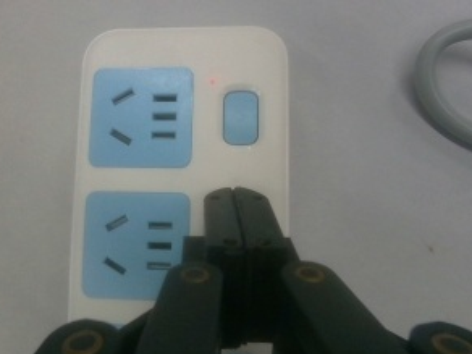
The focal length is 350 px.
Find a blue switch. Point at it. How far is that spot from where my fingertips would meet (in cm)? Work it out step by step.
Where the fingertips would meet: at (229, 214), depth ≈ 11.2 cm
Blue switch: at (240, 118), depth ≈ 11.5 cm
Forward = object depth - fingertip depth = 11.5 - 11.2 = 0.3 cm
Right of the fingertips ≈ 0.4 cm
Down from the fingertips ≈ -3.1 cm
Straight-line distance = √(forward² + right² + down²) = √(0.3² + 0.4² + (-3.1)²) = 3.1 cm
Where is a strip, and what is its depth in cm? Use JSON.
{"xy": [183, 49], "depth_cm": 11.9}
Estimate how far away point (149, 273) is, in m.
0.111
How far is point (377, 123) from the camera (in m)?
0.140
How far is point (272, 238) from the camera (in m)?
0.077
